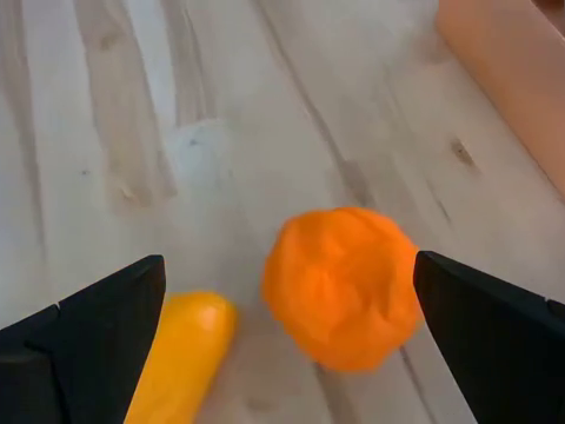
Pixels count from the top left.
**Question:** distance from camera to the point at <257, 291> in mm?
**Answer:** 212

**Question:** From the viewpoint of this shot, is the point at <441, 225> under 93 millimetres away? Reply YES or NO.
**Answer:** NO

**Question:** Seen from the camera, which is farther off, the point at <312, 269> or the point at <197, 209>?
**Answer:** point at <197, 209>

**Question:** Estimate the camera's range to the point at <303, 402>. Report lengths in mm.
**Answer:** 191

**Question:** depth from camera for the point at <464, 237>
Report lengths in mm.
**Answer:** 218

